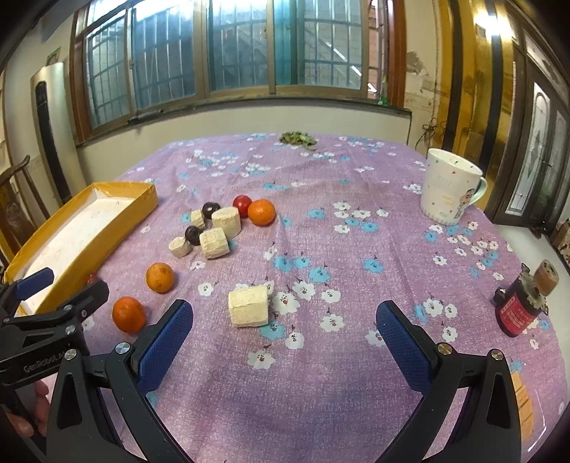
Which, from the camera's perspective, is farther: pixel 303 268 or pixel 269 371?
pixel 303 268

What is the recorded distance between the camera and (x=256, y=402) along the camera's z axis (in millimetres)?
122

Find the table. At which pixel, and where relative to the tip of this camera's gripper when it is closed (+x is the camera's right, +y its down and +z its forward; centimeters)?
(356, 249), offset (8.5, -2.3, 11.9)

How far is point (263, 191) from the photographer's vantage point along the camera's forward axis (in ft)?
1.186

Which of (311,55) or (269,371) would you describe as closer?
(269,371)

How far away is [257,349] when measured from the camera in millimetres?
158

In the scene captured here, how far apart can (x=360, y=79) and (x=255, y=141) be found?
1.051 metres

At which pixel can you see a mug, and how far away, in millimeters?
(449, 188), 245 millimeters

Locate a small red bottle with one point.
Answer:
[518, 310]

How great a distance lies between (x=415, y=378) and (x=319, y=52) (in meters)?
1.628

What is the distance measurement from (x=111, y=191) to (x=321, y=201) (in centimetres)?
43.2

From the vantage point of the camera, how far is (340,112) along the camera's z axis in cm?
114.2

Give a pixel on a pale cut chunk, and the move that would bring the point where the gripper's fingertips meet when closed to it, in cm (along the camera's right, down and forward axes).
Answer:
[248,307], offset (-2.8, 1.8, 3.4)

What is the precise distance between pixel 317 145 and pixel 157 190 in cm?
44.1

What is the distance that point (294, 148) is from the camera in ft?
1.843

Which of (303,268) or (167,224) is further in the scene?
(167,224)

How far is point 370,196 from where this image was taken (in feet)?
1.140

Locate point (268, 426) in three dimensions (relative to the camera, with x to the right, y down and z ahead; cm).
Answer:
(-1.0, 12.8, 10.8)

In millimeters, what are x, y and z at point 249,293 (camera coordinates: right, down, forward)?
(-27, 45, 170)

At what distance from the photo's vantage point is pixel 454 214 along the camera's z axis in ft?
0.869

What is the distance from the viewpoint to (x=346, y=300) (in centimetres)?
19.4
